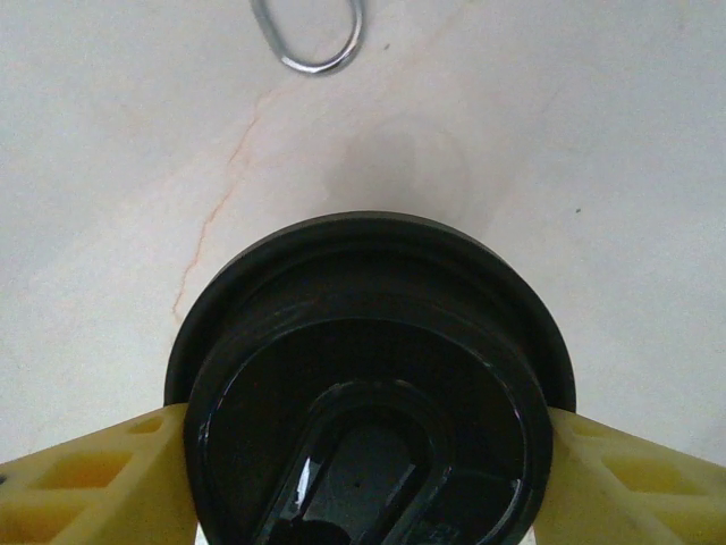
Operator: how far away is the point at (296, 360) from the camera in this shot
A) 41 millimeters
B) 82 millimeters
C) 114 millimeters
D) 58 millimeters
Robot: B
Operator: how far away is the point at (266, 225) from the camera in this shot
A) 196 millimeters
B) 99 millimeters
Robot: A
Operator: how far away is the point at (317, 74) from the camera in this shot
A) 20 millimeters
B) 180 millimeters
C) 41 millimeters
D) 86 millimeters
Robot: B
